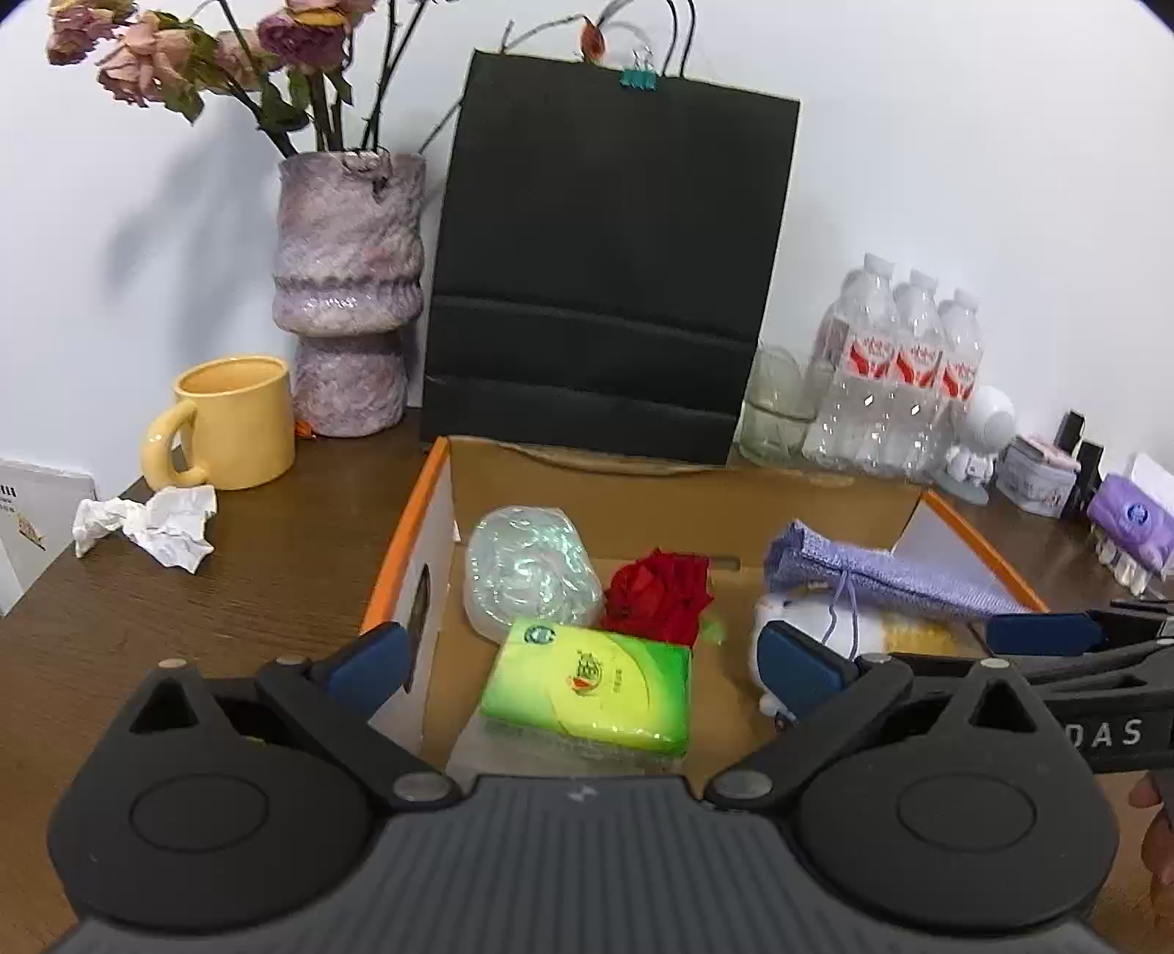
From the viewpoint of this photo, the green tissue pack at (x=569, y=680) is 16.9 centimeters away.
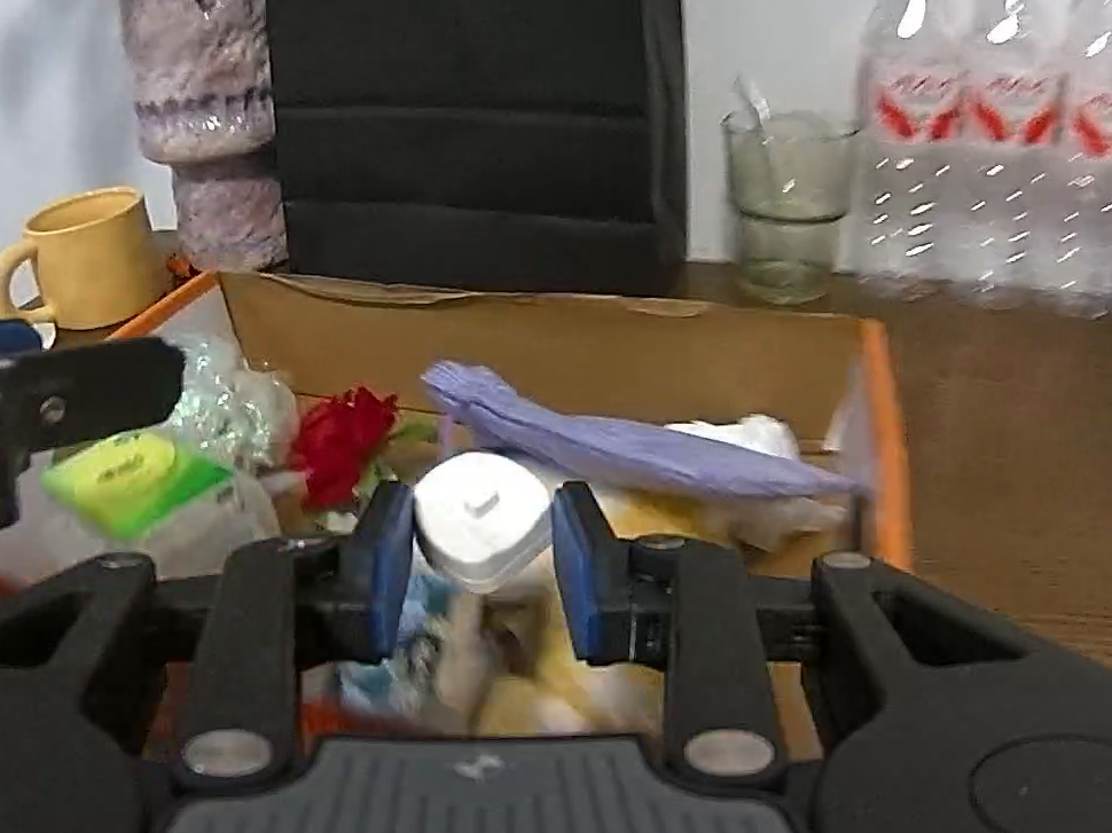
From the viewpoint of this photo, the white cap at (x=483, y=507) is 14.8 centimeters away.
